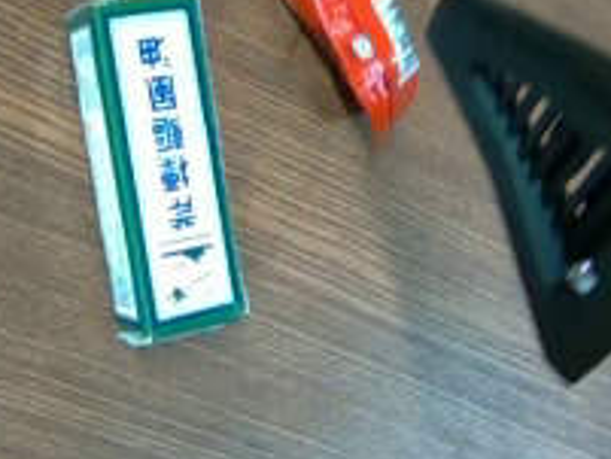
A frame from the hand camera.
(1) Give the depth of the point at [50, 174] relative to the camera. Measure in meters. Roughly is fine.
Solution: around 0.28 meters
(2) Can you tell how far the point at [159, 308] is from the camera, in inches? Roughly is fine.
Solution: around 11 inches
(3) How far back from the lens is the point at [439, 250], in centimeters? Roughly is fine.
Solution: around 35 centimeters
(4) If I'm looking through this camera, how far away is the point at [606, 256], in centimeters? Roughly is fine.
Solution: around 19 centimeters
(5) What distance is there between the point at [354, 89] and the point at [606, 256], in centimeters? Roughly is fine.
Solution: around 14 centimeters
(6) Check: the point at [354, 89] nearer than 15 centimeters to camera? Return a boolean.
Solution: false
